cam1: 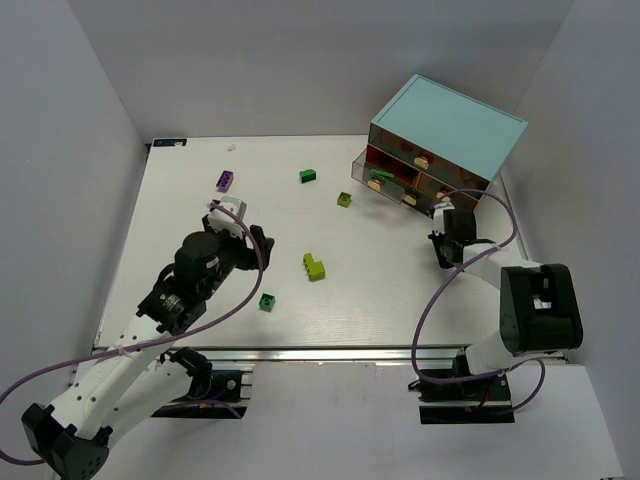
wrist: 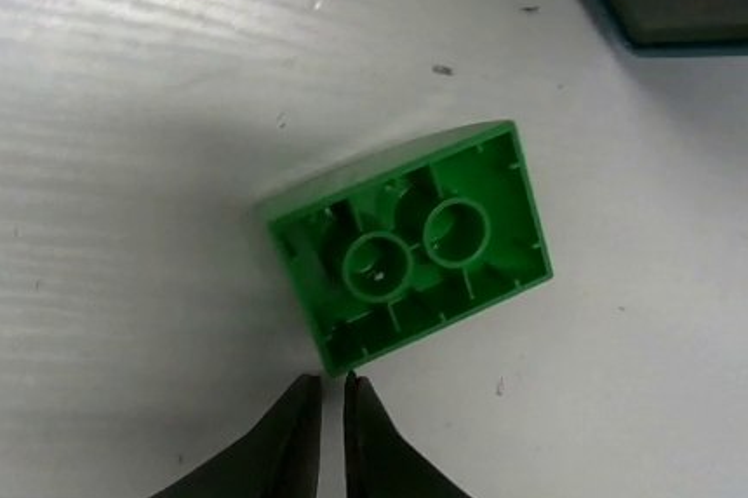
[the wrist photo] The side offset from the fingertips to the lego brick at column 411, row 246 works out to 1.6 cm to the right.
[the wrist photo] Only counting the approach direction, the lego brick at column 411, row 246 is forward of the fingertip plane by 0.7 cm.
